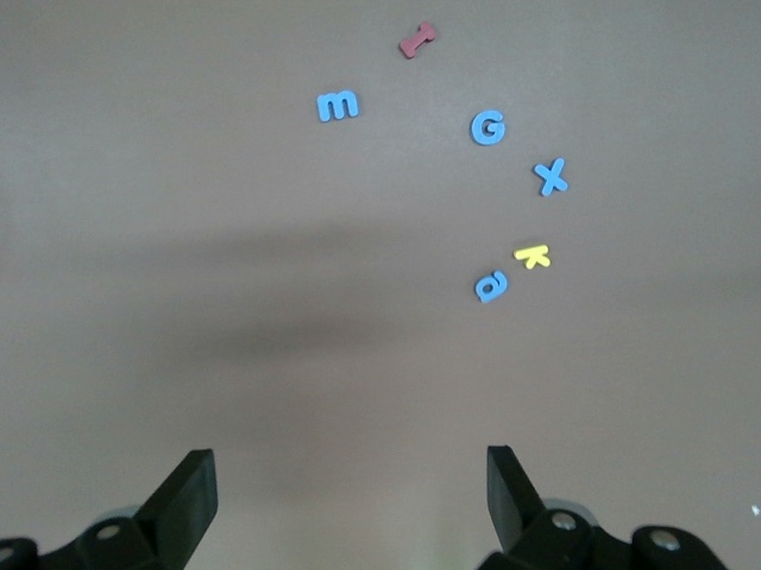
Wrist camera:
end-effector offset to the blue letter near (337, 100) (centimetres; use signs: + is left and down and forward):
[+3.0, -20.3, +29.5]
